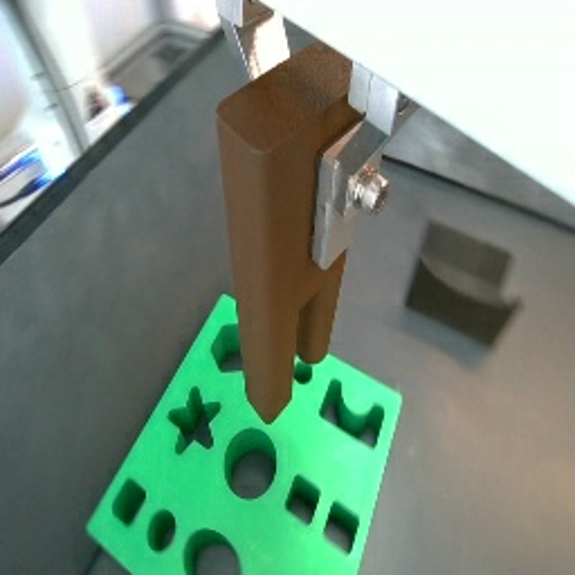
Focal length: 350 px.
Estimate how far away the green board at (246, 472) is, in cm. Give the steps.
Real span ≈ 22.9 cm
Edge pixels: (150, 418), (365, 540)
Apparent span = sqrt((365 - 150)^2 + (540 - 418)^2) = 247 px
Depth = focal length * real span / apparent span = 350 * 22.9 / 247 = 32.4 cm
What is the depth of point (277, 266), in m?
0.144
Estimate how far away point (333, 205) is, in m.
0.134
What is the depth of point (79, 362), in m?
0.356
